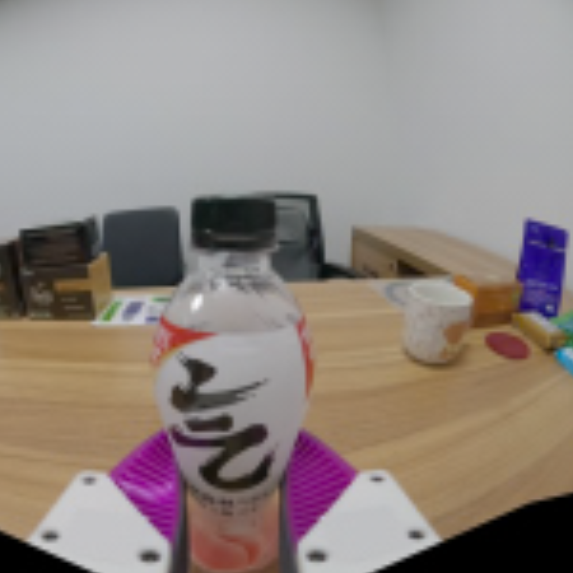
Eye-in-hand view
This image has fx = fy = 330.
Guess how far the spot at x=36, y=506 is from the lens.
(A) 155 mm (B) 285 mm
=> A
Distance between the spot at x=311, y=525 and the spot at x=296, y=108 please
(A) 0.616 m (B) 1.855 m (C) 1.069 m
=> B
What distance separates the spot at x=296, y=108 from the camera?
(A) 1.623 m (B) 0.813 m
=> A
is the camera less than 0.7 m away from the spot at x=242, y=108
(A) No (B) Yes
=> A
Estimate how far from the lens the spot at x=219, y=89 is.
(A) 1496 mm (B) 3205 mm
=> A
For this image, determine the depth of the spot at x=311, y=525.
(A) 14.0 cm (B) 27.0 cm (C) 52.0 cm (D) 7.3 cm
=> D
